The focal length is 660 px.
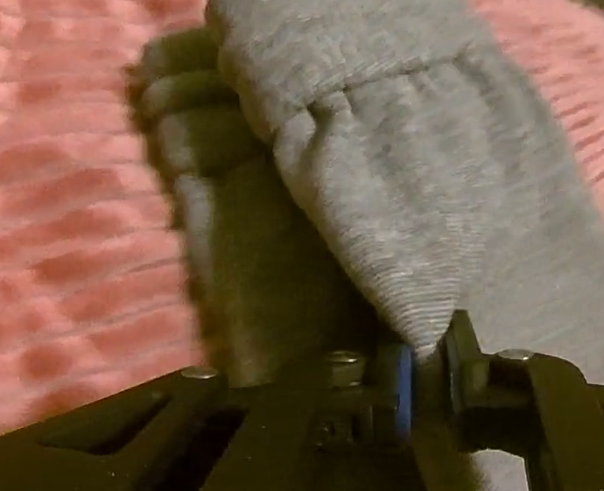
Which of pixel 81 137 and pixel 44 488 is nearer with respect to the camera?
pixel 44 488

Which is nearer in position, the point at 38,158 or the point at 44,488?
the point at 44,488

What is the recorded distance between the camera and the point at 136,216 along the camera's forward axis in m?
0.197

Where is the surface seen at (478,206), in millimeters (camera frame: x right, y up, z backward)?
(49, 11, -179)

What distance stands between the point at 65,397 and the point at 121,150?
0.081m

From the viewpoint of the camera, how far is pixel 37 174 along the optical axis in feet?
0.608

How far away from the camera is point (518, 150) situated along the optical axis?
194mm

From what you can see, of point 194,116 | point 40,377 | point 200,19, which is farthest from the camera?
point 200,19

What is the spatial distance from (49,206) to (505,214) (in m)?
0.133

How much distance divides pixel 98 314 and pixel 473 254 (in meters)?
0.104

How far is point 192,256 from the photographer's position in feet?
0.648

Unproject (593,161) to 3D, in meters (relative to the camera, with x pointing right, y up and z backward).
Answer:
(0.185, 0.052, -0.392)

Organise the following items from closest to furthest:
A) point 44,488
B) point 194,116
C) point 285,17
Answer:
point 44,488
point 285,17
point 194,116

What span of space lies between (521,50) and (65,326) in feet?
1.188

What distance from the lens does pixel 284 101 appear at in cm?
16.8

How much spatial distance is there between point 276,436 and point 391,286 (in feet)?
0.245

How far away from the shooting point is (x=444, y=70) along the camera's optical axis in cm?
19.6

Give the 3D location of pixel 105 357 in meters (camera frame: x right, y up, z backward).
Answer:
(-0.054, -0.031, -0.172)

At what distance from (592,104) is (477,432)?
405 mm

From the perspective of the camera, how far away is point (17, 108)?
0.188m

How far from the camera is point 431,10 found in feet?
0.675

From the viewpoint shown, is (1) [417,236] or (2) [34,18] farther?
(2) [34,18]

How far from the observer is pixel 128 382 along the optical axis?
0.172 meters
